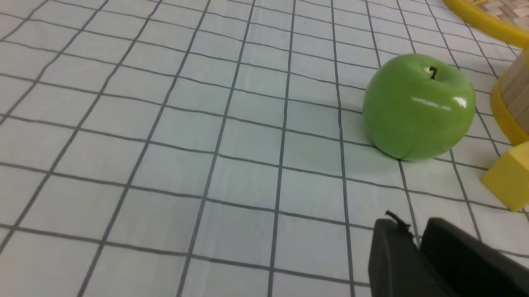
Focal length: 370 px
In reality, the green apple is 77mm wide.
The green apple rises 70mm from the table.
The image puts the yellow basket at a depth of 488mm.
